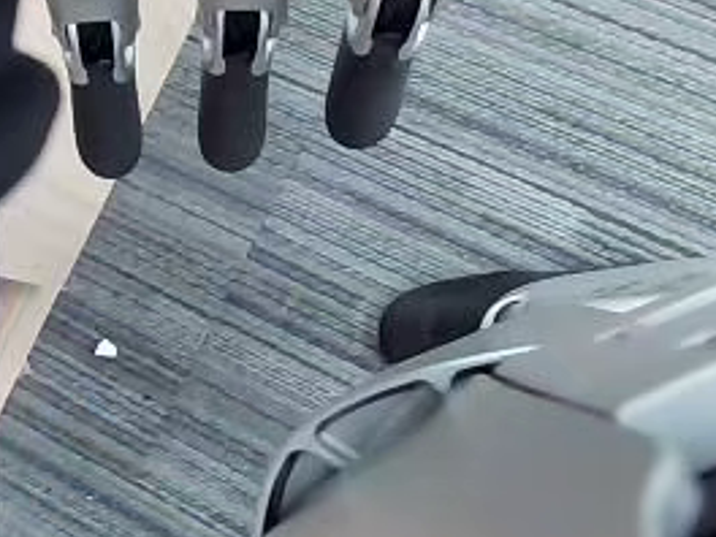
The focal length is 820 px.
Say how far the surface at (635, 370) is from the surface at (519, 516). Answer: About 3.3 centimetres
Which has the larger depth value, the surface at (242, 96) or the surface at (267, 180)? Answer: The surface at (267, 180)
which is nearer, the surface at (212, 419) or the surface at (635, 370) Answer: The surface at (635, 370)
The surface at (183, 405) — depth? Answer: About 59.0 centimetres
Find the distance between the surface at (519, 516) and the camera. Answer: About 10.6 centimetres
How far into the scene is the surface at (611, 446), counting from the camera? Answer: About 11.4 centimetres
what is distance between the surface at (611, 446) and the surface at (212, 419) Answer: About 50.2 centimetres
